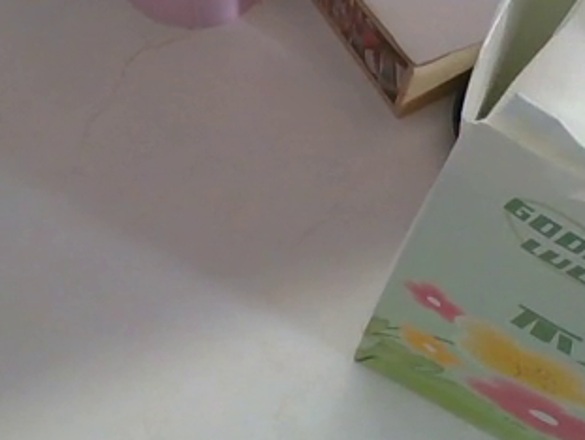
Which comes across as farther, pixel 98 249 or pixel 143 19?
pixel 143 19

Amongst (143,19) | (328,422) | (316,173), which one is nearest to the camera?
(328,422)

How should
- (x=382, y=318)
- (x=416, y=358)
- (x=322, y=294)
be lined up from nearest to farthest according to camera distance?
(x=382, y=318)
(x=416, y=358)
(x=322, y=294)

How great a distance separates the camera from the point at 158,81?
46.8 centimetres

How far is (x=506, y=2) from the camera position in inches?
6.91

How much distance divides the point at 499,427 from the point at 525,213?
222 millimetres

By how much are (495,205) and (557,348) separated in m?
0.075

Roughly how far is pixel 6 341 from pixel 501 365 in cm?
26.1

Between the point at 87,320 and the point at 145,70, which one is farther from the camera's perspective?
the point at 145,70

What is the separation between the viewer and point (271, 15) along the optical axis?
0.492 meters

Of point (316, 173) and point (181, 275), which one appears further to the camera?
point (316, 173)

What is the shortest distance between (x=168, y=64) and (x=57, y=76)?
0.235 feet

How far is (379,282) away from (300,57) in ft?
0.522

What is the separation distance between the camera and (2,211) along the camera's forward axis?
428mm

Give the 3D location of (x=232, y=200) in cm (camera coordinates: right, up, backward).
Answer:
(-3.6, 1.2, -43.8)

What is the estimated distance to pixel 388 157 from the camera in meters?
0.454

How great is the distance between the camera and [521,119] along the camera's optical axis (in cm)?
15.5

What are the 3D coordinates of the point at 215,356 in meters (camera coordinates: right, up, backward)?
(-0.042, -0.073, -0.401)

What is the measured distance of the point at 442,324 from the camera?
27.8 centimetres

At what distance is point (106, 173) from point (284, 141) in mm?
110

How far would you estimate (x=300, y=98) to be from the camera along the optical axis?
0.468 meters

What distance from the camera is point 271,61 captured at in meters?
0.479

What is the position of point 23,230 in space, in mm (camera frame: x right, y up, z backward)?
(-157, -6, -424)
